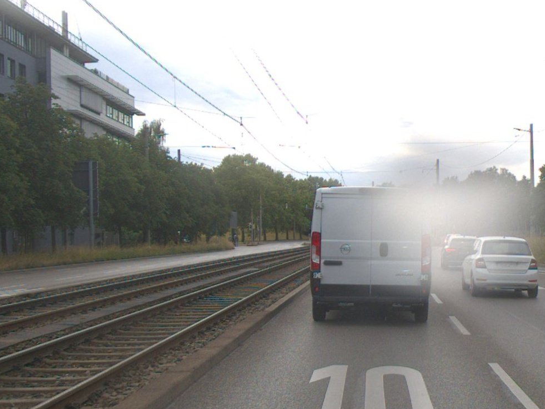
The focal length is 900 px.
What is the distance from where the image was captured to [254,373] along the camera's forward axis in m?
9.76

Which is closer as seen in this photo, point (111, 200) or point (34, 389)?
point (34, 389)

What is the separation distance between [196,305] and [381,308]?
5979 millimetres

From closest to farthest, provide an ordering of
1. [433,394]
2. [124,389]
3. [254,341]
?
1. [433,394]
2. [124,389]
3. [254,341]

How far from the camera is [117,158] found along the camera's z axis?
76.4 metres

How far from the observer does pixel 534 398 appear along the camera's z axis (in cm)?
814

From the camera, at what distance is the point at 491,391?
858 cm

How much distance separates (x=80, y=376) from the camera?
10127 millimetres

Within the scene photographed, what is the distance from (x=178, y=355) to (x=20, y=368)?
1.82 meters

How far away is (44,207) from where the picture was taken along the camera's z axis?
57.4 m

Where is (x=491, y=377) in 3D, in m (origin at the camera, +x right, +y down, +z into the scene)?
(2.33, 1.76, 9.38)

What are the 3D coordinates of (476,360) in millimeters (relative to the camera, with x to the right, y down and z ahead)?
(2468, 1812, 10740)

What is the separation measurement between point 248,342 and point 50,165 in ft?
154

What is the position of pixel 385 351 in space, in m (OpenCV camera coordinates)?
(1.45, 1.80, 11.44)

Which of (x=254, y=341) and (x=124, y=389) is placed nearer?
(x=124, y=389)

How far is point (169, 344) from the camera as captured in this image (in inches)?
469

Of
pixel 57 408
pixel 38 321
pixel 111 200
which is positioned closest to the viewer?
pixel 57 408

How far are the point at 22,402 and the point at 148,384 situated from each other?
1.16 metres

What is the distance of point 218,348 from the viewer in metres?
11.1

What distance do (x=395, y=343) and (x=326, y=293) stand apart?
2216 mm

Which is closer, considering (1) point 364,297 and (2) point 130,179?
(1) point 364,297

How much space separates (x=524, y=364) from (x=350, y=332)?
380cm

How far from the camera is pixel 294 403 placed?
8051 mm
